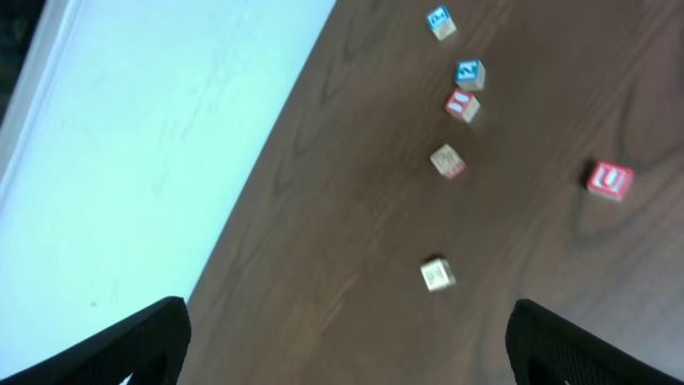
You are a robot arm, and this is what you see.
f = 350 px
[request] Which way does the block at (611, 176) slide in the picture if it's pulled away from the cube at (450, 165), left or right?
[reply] right
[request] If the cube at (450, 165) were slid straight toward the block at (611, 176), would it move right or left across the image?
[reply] right
